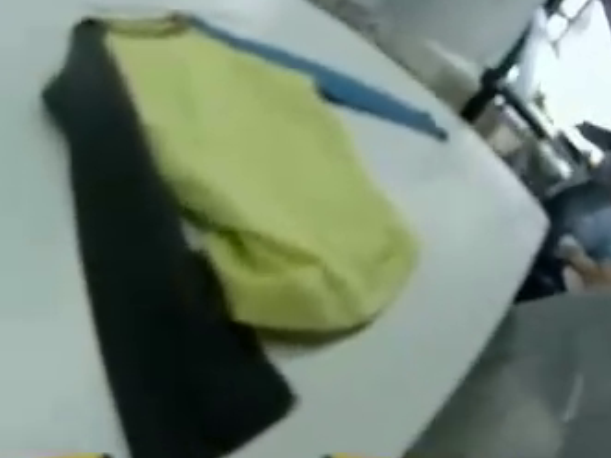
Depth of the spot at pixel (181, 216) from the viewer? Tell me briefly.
Depth: 8.9 in.
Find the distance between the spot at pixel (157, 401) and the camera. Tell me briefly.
5.8 in from the camera.
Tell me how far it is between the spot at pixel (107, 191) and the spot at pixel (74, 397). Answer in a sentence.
My estimate is 4.7 in.
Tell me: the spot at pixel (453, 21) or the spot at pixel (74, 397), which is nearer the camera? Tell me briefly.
The spot at pixel (74, 397), I think.
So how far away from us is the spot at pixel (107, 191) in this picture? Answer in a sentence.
The spot at pixel (107, 191) sits about 8.0 in away.
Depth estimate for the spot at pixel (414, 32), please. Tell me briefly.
Depth: 157.3 in.
